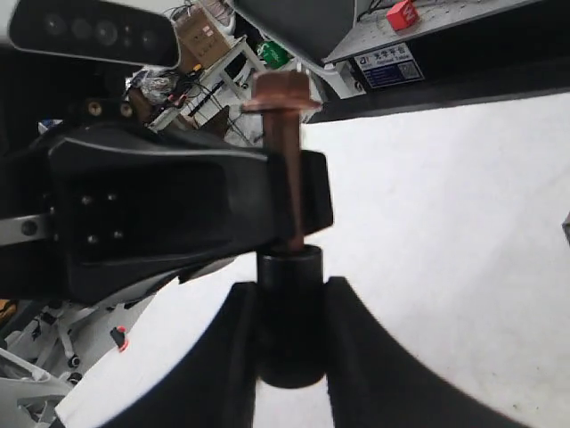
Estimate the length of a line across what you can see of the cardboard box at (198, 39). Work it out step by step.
Real size ≈ 22.6 cm
Edge pixels: (187, 48), (215, 26)
Size in the image = √((215 - 187)² + (48 - 26)²) = 36 px
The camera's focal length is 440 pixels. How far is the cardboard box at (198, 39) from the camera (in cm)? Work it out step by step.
Depth = focal length · real size / size in the image = 440 · 22.6 / 36 = 276.2 cm
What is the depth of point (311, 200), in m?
0.113
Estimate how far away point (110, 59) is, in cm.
19.1
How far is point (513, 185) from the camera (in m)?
0.410
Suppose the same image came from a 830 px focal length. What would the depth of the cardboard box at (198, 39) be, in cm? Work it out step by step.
Depth = focal length · real size / size in the image = 830 · 22.6 / 36 = 521.1 cm
